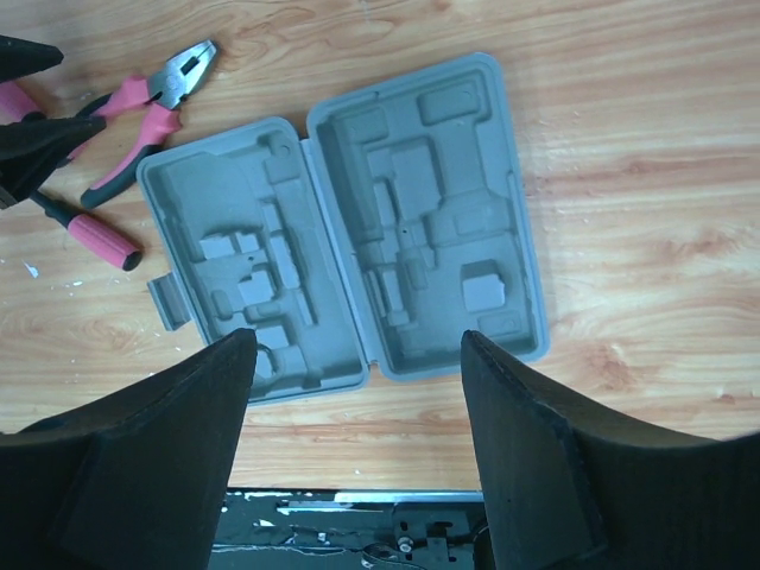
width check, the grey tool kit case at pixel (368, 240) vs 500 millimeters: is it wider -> No.
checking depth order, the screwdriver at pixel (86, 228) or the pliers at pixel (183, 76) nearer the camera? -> pliers
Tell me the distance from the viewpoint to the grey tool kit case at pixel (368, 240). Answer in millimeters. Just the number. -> 322
